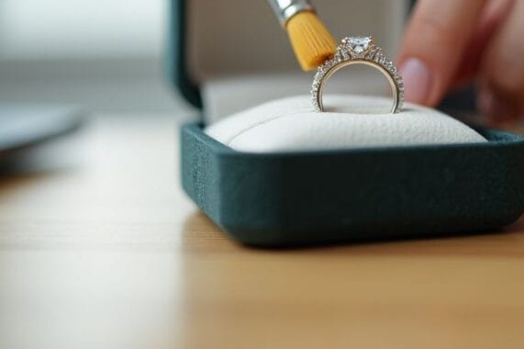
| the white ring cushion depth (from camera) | 253 millimetres. |
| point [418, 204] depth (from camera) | 252 millimetres. |
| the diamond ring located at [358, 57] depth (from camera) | 274 millimetres. |
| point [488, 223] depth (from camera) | 260 millimetres. |
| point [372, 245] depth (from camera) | 255 millimetres. |
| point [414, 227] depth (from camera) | 254 millimetres. |
